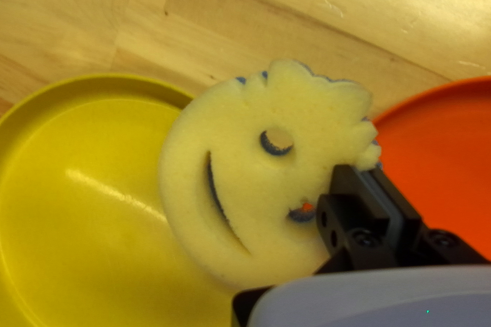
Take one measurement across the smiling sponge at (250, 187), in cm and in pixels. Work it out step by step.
Actual span: about 10.0 cm
Opposite edges: (207, 271), (312, 72)
Apparent span = sqrt((312 - 207)^2 + (271 - 72)^2) = 225 px
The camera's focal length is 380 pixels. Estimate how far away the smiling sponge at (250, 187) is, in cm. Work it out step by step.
Distance = focal length * actual span / apparent span = 380 * 10.0 / 225 = 16.9 cm
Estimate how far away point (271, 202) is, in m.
0.16
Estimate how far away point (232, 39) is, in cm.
26.4
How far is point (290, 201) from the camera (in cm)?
16.1
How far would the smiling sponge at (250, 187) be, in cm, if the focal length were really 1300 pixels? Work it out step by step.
Distance = focal length * actual span / apparent span = 1300 * 10.0 / 225 = 57.8 cm
